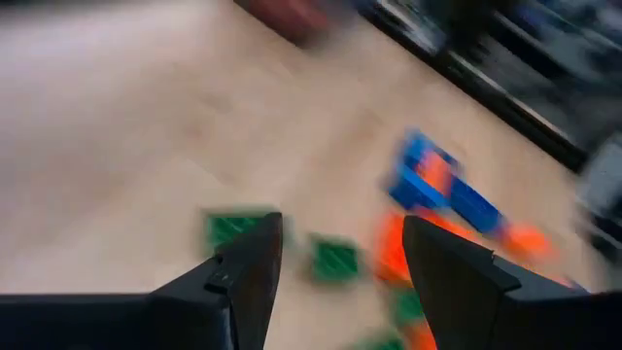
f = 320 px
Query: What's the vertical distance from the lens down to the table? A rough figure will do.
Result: roughly 238 mm
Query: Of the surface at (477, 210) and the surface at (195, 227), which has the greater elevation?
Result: the surface at (477, 210)
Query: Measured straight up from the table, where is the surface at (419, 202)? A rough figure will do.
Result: roughly 22 mm
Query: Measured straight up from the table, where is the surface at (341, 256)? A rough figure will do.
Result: roughly 17 mm
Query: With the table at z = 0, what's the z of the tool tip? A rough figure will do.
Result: roughly 153 mm
